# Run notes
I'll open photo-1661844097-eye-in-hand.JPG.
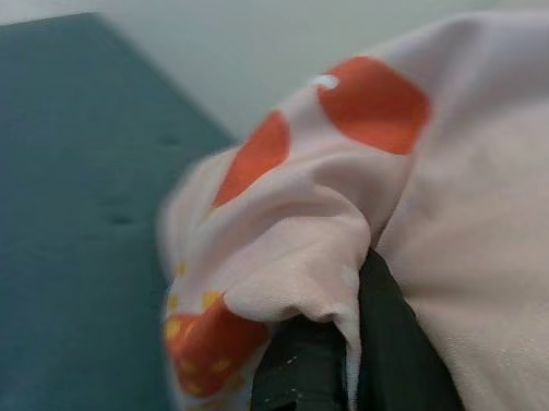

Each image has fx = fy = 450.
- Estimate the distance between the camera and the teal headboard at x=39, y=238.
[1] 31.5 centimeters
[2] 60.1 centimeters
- [1]
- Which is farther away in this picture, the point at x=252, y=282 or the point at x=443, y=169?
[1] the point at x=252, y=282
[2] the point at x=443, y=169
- [2]
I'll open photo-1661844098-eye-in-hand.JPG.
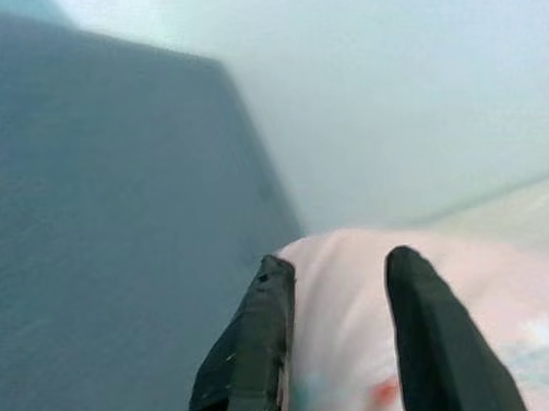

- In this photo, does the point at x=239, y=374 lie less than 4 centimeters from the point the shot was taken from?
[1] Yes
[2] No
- [2]
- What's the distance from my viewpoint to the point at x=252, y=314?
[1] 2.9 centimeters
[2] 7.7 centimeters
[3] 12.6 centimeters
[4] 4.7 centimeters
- [2]
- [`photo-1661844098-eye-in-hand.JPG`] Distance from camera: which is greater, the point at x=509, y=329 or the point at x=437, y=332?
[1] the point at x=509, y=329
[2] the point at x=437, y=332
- [1]
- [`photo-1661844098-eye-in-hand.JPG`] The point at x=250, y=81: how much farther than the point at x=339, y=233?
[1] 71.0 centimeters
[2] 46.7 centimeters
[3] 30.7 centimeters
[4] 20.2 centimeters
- [3]
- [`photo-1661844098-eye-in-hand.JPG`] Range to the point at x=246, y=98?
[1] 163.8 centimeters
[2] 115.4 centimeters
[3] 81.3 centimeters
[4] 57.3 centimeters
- [3]
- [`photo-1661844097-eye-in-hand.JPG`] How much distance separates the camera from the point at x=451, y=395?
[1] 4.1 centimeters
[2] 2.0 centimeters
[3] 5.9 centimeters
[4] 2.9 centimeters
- [3]
